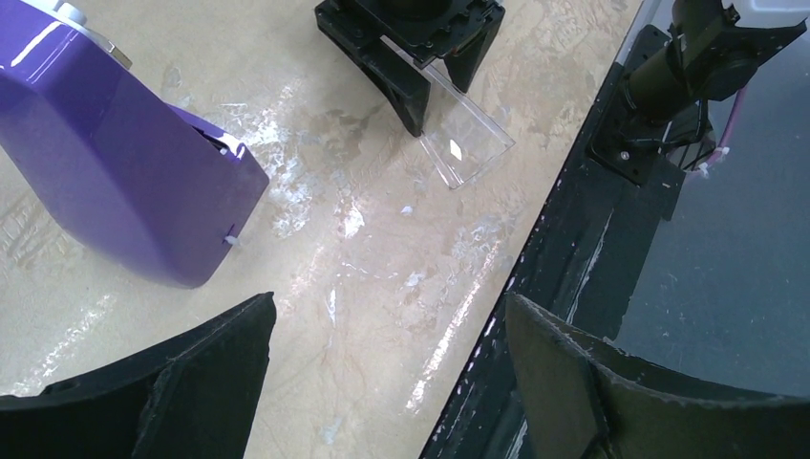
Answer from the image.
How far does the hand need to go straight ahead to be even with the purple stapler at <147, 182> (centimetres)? about 6.4 centimetres
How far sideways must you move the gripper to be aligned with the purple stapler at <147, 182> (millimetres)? left by 115 millimetres
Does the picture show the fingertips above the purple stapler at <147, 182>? no
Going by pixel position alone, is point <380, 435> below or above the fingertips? below
